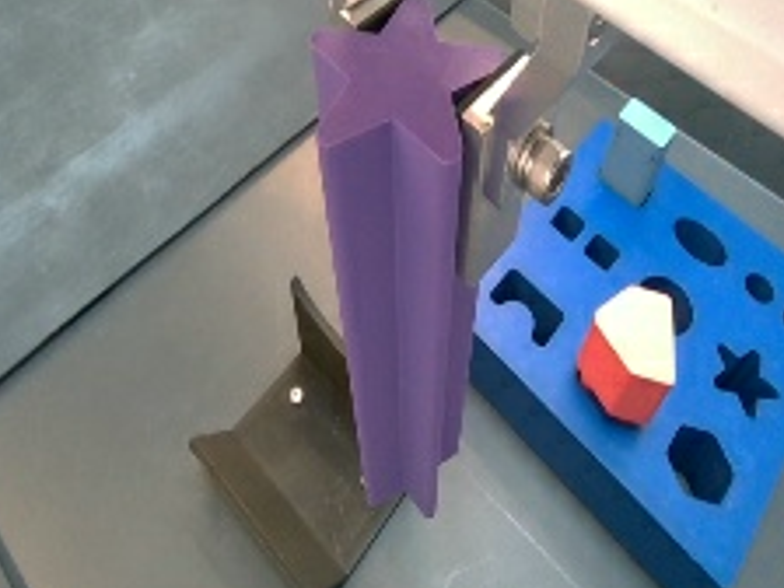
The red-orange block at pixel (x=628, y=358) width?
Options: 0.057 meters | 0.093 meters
0.057 meters

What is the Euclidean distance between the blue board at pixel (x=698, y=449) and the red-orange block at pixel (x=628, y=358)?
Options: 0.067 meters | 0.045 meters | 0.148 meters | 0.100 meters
0.100 meters

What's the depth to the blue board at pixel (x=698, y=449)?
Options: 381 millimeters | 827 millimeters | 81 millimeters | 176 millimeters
381 millimeters

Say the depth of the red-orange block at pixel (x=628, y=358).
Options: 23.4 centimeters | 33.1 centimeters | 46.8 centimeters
33.1 centimeters

